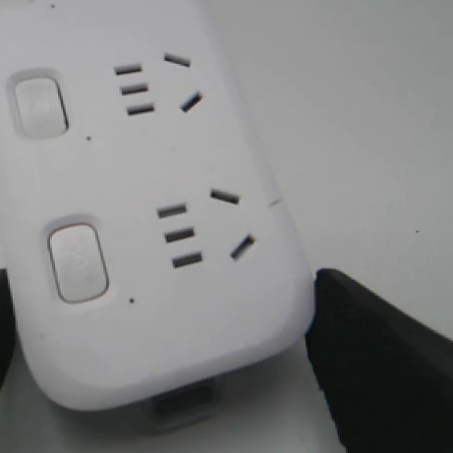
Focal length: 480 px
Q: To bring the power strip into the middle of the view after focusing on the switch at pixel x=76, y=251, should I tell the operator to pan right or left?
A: right
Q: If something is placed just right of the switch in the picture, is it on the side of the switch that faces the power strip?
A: yes
